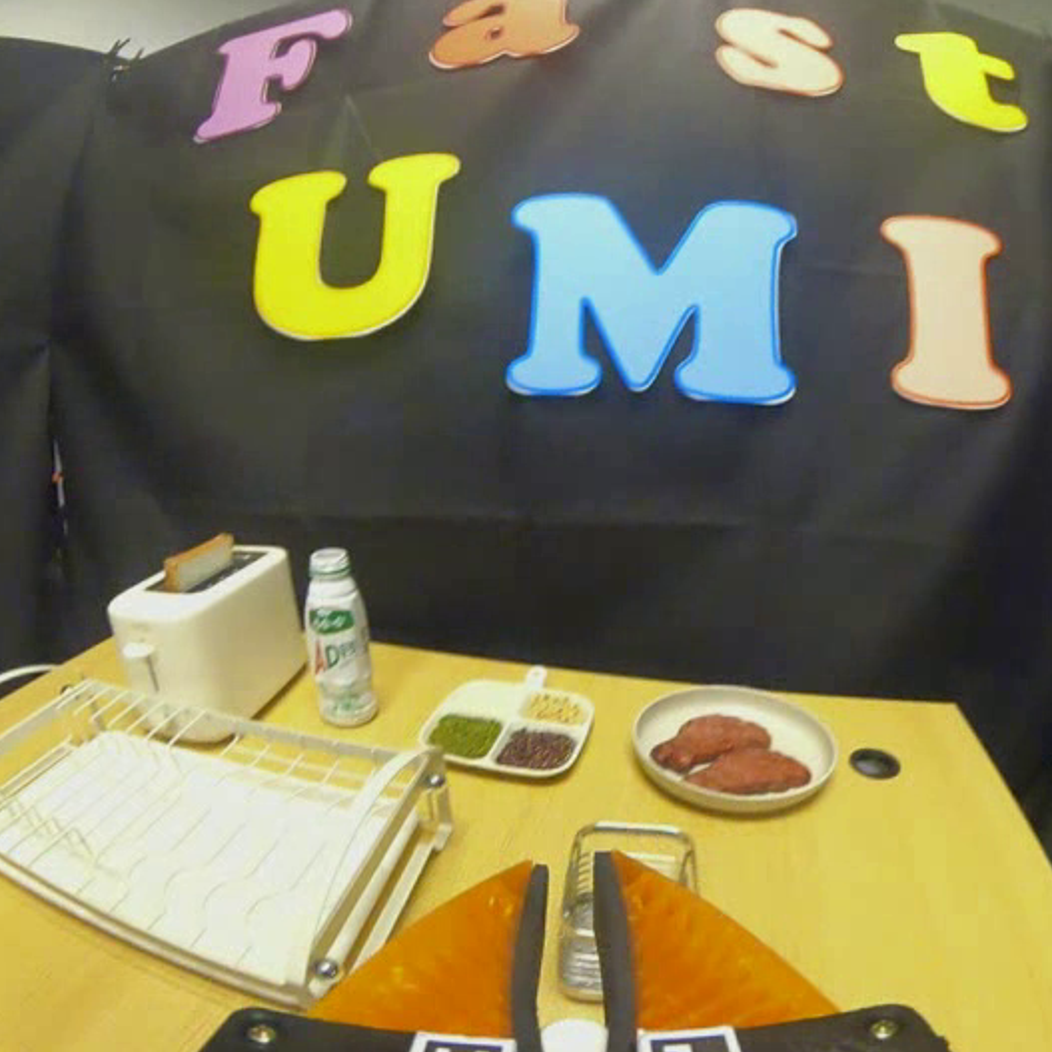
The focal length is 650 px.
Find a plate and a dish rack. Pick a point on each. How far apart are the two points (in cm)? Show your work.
Plate: at (496, 701), depth ≈ 68.1 cm
Dish rack: at (230, 851), depth ≈ 41.8 cm
Difference in the image plane ≈ 20.5 cm
Depth difference = 68.1 - 41.8 = 26.3 cm
Total distance = √(difference in the image plane² + depth difference²) = √(20.5² + 26.3²) = 33.3 cm
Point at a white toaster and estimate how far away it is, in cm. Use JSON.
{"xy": [212, 641], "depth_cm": 54.0}
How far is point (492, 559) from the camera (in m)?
0.815
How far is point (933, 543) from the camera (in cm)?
73.9
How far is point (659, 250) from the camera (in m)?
0.659
